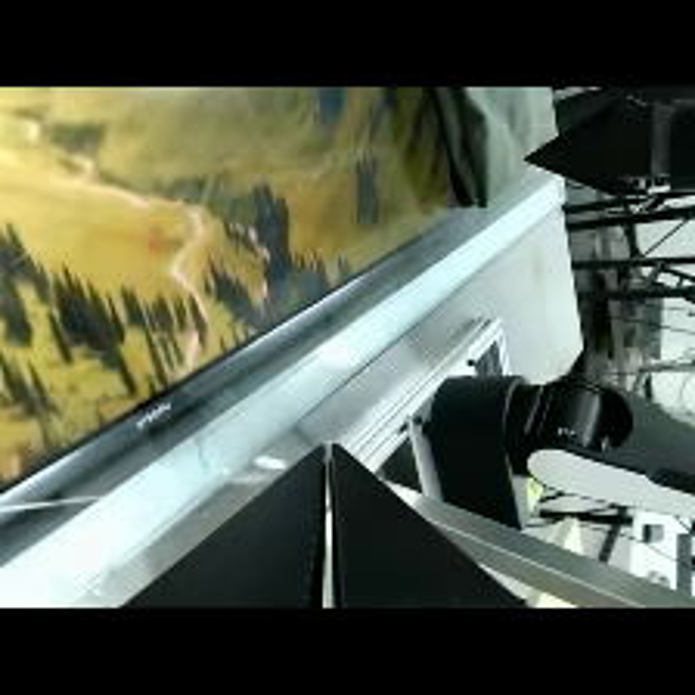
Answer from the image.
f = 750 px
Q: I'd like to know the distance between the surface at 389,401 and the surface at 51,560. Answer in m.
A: About 0.35 metres, straight-line.
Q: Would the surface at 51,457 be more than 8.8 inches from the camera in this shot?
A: Yes
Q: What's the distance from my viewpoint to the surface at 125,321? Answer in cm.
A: Depth: 42 centimetres.
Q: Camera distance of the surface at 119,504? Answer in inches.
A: About 16 inches from the camera.
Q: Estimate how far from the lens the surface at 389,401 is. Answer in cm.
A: It's 66 centimetres away.
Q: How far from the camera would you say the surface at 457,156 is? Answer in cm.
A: About 76 centimetres from the camera.
